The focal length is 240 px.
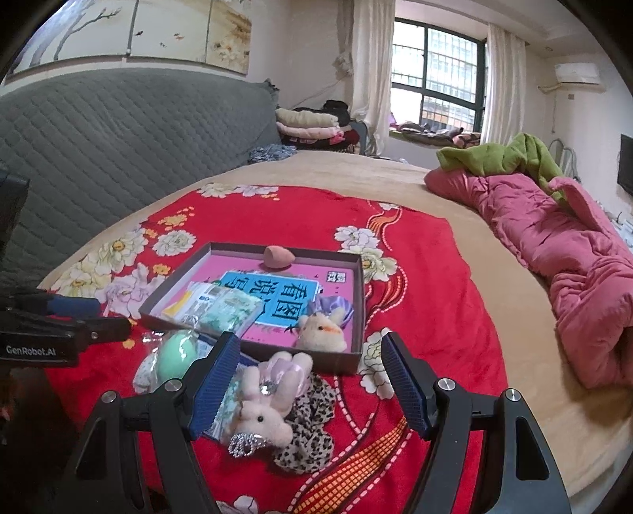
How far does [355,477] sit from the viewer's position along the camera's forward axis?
156 millimetres

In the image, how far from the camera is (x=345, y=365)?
25.0cm

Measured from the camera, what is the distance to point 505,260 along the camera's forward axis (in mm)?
523

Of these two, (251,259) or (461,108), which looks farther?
(461,108)

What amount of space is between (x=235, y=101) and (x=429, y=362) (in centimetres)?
151.8

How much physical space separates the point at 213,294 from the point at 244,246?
5.53 inches

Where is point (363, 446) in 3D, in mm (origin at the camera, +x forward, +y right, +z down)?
(186, 49, 169)

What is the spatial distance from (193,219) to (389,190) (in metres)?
0.740

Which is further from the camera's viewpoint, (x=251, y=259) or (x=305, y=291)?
(x=251, y=259)

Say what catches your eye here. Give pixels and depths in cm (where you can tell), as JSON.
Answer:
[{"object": "leopard scrunchie", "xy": [312, 431], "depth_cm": 18.8}, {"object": "shallow cardboard tray", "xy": [356, 312], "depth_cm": 33.3}, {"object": "crumpled pink quilt", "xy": [554, 245]}, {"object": "grey quilted headboard", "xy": [118, 134]}, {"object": "green egg sponge", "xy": [176, 354], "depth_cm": 20.9}, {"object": "green cloth", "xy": [503, 157], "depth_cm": 71.5}]

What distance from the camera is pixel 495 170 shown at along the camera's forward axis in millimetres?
736

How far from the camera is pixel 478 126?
2.437 m

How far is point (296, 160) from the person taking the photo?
1.339 metres

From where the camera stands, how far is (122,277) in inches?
14.96

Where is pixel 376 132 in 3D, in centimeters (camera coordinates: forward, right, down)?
(225.4, 68.9, -148.3)

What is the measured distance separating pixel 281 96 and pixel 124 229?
7.636ft

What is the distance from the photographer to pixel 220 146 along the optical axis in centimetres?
107.4
